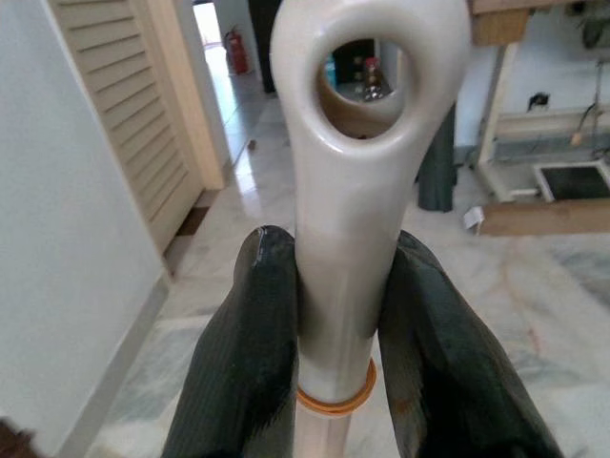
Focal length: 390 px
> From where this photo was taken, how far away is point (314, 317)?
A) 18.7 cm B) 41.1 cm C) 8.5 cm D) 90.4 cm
C) 8.5 cm
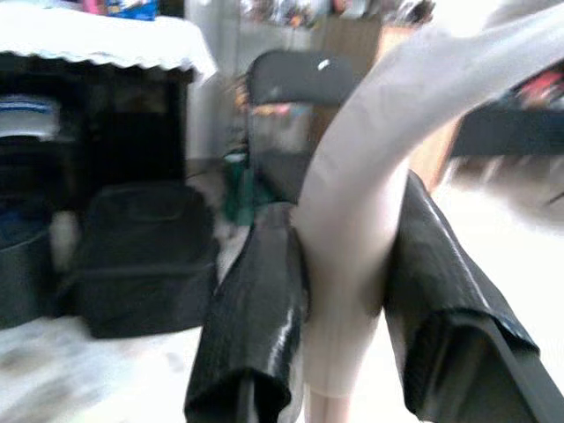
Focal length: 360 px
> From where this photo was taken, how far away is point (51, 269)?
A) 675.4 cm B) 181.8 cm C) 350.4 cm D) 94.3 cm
D) 94.3 cm
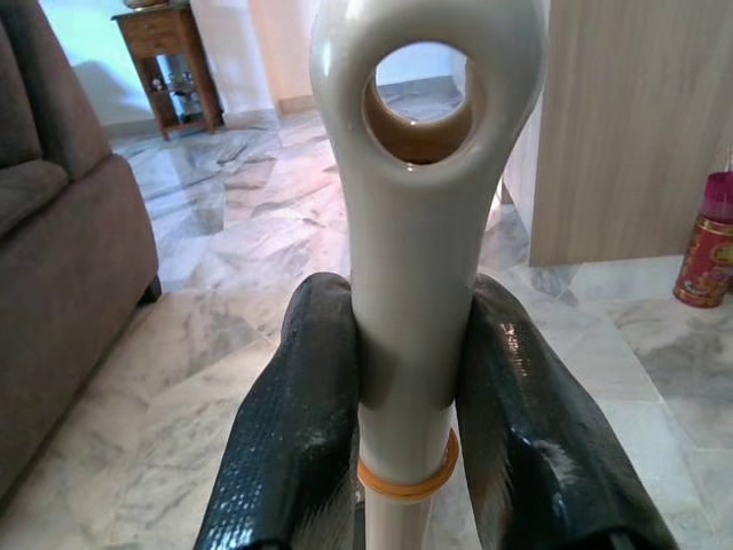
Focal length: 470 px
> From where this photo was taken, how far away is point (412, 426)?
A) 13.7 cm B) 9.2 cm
B) 9.2 cm
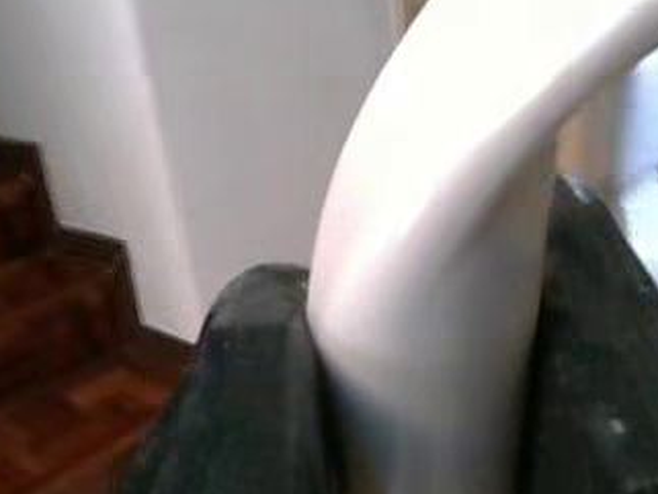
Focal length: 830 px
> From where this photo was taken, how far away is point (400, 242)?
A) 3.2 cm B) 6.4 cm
B) 6.4 cm
